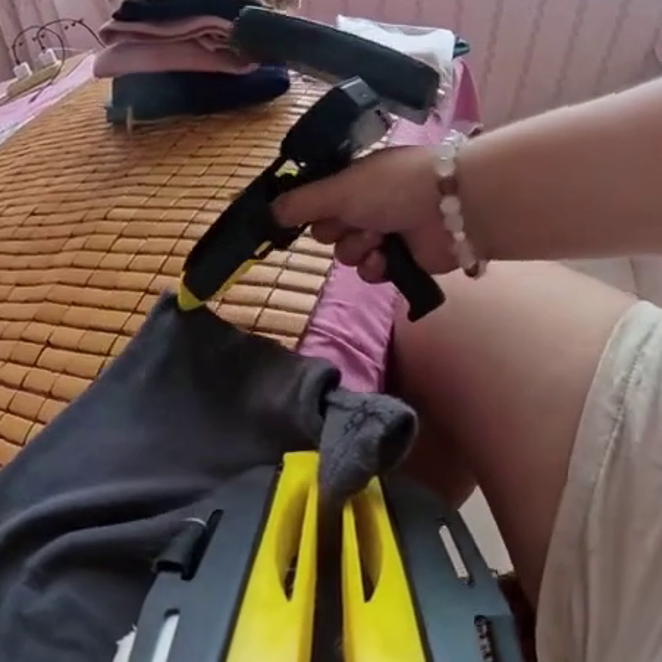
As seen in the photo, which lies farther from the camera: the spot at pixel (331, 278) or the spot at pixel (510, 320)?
The spot at pixel (331, 278).

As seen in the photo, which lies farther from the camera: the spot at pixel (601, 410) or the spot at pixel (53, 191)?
The spot at pixel (53, 191).

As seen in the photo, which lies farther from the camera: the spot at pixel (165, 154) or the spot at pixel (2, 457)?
The spot at pixel (165, 154).

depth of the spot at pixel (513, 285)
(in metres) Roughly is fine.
0.34 metres.

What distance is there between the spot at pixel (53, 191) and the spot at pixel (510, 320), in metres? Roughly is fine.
0.73 metres.

